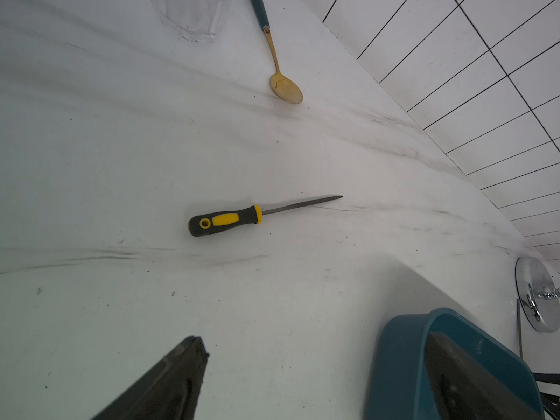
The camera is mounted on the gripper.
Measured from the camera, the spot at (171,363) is 8 centimetres away.
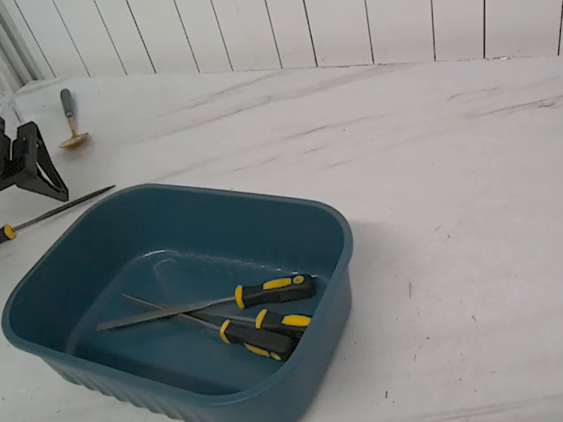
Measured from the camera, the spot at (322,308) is 32 centimetres away.
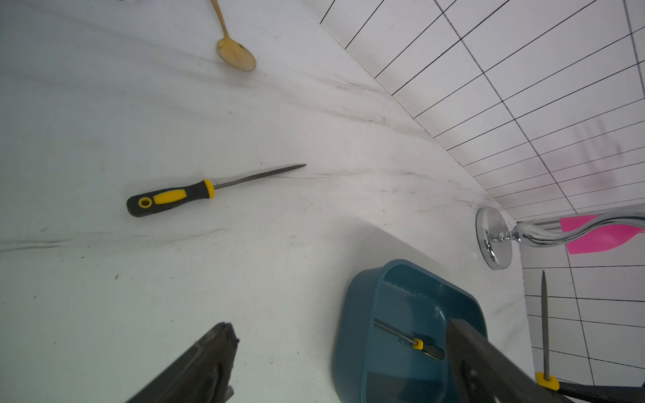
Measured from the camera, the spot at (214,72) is 24 centimetres away.
